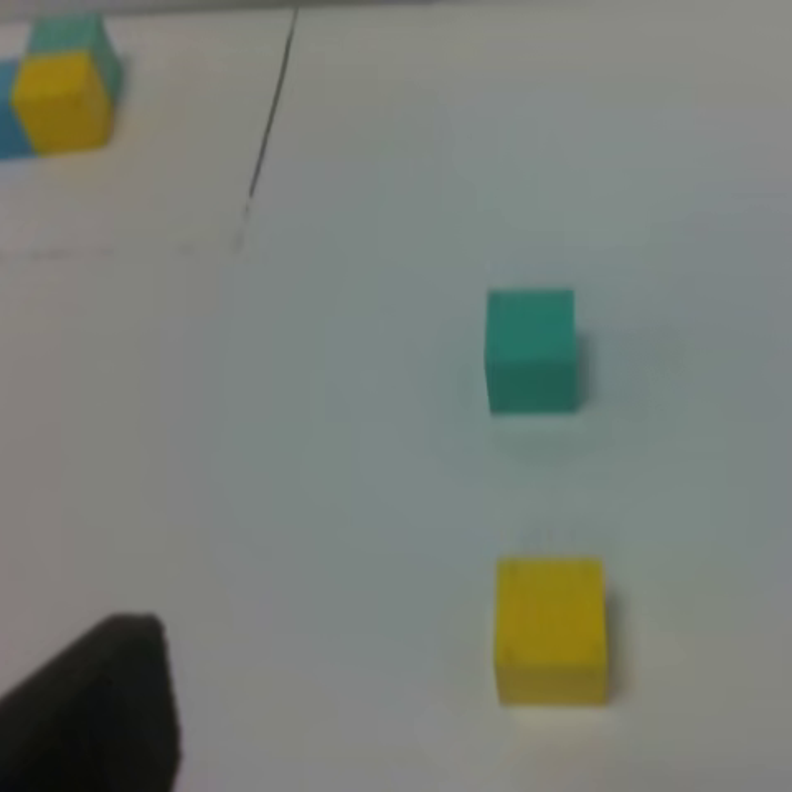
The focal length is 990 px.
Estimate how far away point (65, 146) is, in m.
0.581
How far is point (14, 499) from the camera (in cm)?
44.3
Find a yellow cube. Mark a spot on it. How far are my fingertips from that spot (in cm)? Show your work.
Where the fingertips would meet: pixel (518, 657), depth ≈ 12.0 cm
Yellow cube: pixel (551, 639), depth ≈ 34.2 cm
Forward = object depth − fingertip depth = 34.2 − 12.0 = 22.2 cm
Right of the fingertips ≈ 2.0 cm
Down from the fingertips ≈ 5.1 cm
Total distance = √(forward² + right² + down²) = √(22.2² + 2.0² + 5.1²) = 22.9 cm
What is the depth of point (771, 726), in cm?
35.6
